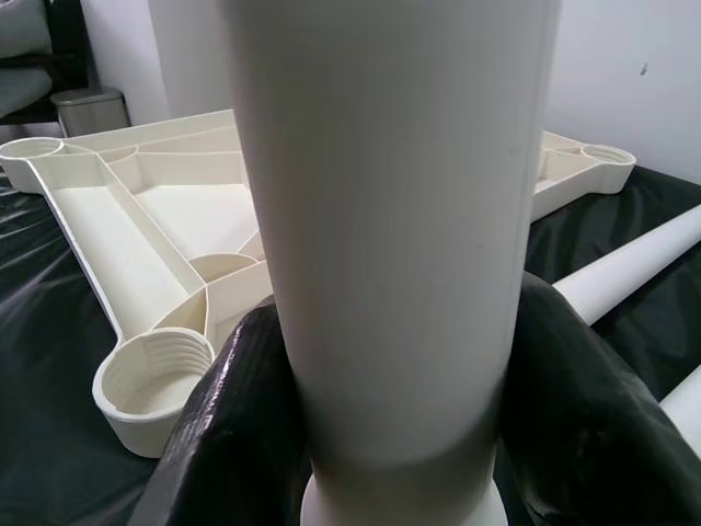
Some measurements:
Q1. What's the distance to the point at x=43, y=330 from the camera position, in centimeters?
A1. Somewhere near 25.4 cm.

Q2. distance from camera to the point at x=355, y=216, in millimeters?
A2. Maybe 50 mm.

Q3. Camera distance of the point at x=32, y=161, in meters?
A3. Maybe 0.377 m.

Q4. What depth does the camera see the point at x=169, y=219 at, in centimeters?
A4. Estimated at 34.8 cm.

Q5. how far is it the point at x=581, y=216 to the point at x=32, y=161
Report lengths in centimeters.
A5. My estimate is 49.7 cm.

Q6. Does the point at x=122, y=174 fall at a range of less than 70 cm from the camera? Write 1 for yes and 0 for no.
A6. 1

